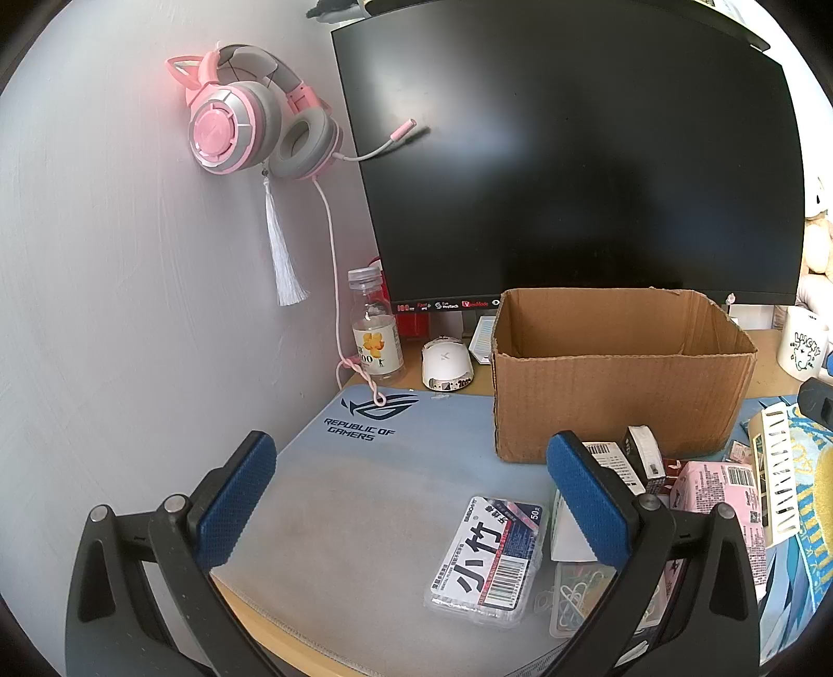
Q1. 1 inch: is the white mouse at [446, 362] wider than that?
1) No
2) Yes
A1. 2) Yes

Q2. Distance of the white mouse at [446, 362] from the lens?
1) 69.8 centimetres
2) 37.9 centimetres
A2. 2) 37.9 centimetres

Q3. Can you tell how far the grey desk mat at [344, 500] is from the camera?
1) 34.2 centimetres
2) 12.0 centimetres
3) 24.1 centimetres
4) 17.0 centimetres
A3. 3) 24.1 centimetres

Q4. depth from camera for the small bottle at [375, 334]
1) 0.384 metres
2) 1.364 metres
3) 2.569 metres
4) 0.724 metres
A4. 1) 0.384 metres

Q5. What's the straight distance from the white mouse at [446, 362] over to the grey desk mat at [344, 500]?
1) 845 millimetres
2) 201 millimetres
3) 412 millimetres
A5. 2) 201 millimetres

